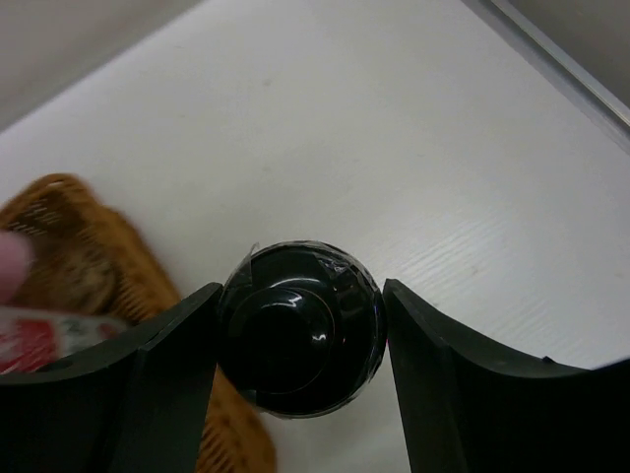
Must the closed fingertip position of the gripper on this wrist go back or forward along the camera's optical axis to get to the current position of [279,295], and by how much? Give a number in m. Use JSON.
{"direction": "back", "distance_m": 0.037}

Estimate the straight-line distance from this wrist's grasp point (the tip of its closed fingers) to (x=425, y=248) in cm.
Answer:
15.8

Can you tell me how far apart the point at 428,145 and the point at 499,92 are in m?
0.073

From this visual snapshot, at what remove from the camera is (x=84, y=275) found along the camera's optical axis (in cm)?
31.3

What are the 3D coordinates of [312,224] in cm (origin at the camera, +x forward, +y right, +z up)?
(30.3, -0.3, 1.2)

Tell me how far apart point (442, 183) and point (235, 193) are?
166 millimetres

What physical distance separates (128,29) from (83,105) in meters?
0.101

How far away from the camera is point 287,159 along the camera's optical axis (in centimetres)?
32.4

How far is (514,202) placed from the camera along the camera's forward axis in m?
0.280

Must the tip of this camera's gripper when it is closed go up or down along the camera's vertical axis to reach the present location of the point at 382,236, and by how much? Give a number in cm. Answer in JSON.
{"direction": "up", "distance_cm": 2.2}

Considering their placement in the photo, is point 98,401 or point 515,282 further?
point 515,282

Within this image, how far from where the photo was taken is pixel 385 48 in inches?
13.33

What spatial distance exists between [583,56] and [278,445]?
389 mm

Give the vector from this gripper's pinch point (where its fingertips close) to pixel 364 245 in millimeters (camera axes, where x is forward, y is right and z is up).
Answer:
(142, 41, 15)

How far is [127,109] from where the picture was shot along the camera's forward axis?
0.374 m

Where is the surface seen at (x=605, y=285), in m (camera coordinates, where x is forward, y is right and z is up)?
(0.253, 0.191, -0.030)

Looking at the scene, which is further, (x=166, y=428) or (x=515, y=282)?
(x=515, y=282)

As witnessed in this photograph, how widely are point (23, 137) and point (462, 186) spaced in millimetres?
426

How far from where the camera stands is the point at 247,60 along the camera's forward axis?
0.363 metres

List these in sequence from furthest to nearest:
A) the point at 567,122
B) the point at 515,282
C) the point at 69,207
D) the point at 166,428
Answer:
1. the point at 69,207
2. the point at 567,122
3. the point at 515,282
4. the point at 166,428

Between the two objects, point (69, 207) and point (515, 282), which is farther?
point (69, 207)

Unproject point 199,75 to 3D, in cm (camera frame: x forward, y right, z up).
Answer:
(36.9, -11.2, 15.8)

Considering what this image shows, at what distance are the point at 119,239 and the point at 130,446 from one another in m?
0.225

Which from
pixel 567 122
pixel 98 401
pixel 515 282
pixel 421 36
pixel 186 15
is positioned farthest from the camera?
pixel 186 15

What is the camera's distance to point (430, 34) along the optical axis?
13.15 inches

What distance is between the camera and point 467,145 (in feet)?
0.981

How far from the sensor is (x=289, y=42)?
1.181 ft
